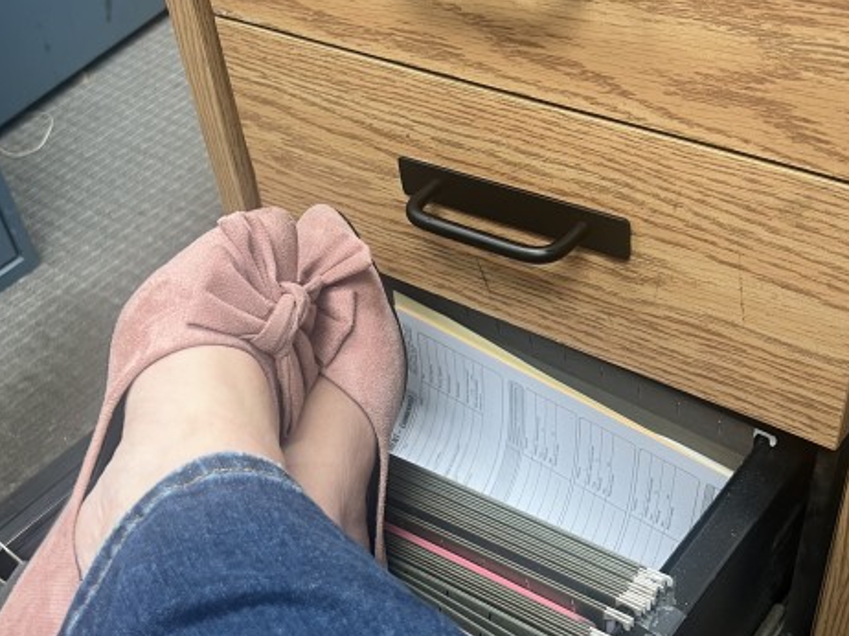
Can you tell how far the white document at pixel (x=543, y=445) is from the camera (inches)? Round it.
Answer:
35
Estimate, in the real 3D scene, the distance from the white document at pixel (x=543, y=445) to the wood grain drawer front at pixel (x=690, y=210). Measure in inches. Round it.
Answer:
9
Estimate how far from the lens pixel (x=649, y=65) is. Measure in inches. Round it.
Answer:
26
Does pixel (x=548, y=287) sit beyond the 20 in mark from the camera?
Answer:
yes
